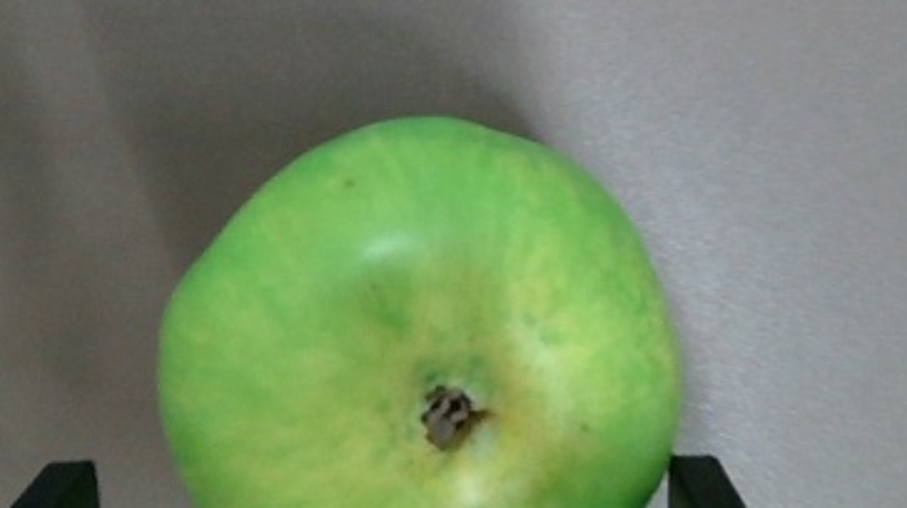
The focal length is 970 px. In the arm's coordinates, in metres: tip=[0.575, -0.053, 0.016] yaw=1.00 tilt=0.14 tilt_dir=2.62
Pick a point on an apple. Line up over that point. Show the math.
Apple: at (422, 352)
Spot straight below the gripper: (384, 476)
Error right in the image: about 0.008 m
Error up in the image: about 0.031 m
Image right, in the arm's axes = (cos(yaw), sin(yaw)) = (cos(1.00), sin(1.00)) = (0.540, 0.841)
Image up, in the arm's axes = (-sin(yaw), cos(yaw)) = (-0.841, 0.540)
Move = error right * image right + error up * image up = 0.008 * (0.540, 0.841) + 0.031 * (-0.841, 0.540) = (-0.022, 0.023) m
New position = tip + move = (0.575, -0.053) + (-0.022, 0.023) = (0.553, -0.030) m
Distance to move = sqrt((-0.022)^2 + 0.023^2) = 0.032 m
Already lined up (within 0.02 m)? 0.032 >= 0.02, so no
